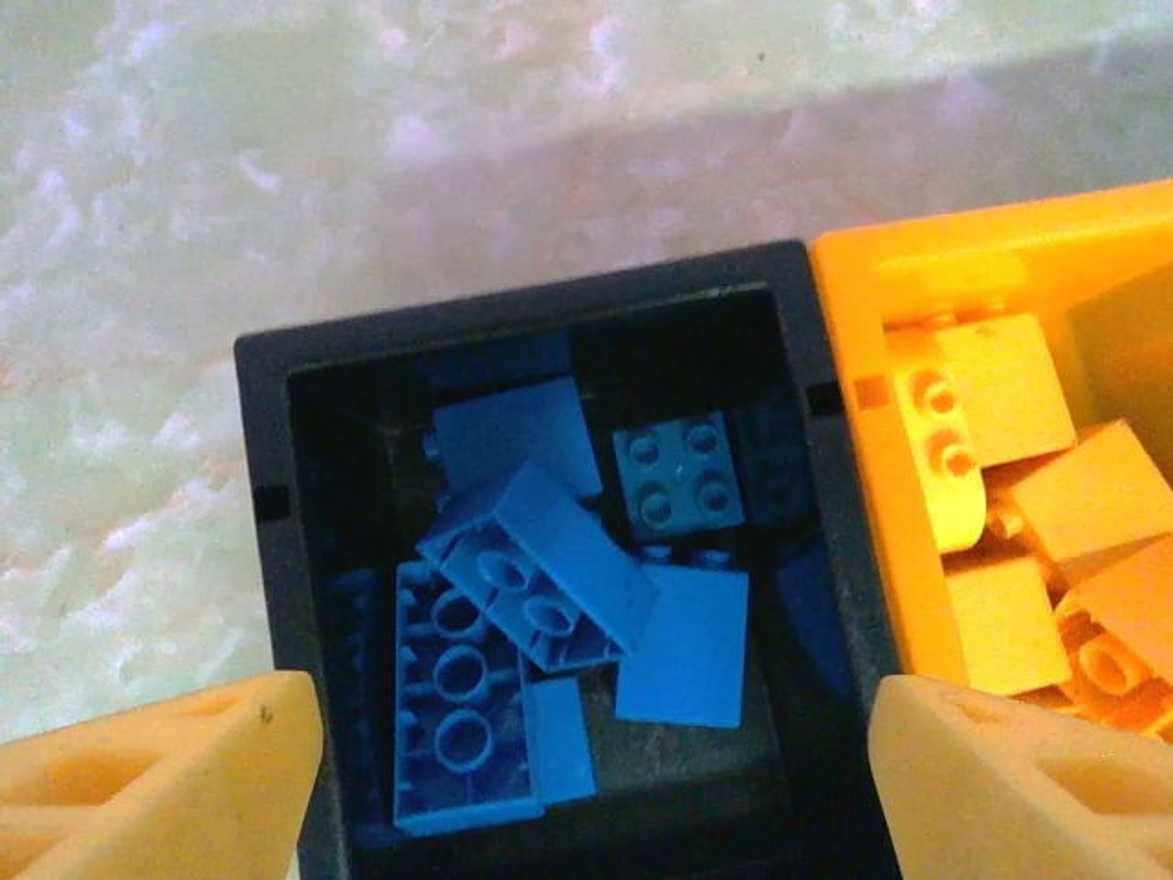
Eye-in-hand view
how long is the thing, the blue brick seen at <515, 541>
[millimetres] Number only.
54
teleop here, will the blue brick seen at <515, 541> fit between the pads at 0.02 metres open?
No
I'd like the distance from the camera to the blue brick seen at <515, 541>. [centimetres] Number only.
16.1
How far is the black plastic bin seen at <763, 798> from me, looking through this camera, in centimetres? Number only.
20.8
